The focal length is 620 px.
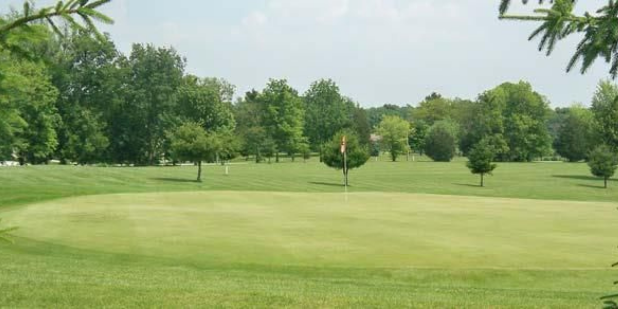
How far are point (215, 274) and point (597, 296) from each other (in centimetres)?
820

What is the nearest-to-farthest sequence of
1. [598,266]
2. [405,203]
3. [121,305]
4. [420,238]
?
[121,305] → [598,266] → [420,238] → [405,203]

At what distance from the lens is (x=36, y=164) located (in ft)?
249

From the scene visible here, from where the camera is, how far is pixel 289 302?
32.7 ft

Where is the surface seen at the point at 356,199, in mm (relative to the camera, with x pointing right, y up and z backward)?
(3107, -2923, -40469)

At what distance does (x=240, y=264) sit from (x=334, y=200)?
2238 cm

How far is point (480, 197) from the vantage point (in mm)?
48469

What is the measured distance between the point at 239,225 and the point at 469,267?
34.1 ft

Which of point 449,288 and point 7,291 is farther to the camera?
point 449,288

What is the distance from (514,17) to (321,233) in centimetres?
1628

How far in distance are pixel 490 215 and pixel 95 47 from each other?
83.2 feet

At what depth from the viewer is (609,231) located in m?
23.4

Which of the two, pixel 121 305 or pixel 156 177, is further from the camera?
pixel 156 177

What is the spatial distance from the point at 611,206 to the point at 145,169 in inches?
1881

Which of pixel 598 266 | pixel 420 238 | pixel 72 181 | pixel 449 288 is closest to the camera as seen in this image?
pixel 449 288

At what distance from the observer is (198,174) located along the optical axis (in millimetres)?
61000

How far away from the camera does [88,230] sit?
22.2 metres

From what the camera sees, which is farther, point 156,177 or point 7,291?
point 156,177

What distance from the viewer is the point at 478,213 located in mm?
31266

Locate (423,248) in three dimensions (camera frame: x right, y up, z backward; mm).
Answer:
(3466, -2844, -18797)

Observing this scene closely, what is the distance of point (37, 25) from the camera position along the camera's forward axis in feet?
20.4

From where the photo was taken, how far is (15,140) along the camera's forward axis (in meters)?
62.6

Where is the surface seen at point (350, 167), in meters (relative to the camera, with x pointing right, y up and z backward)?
(4.09, -1.30, -60.88)
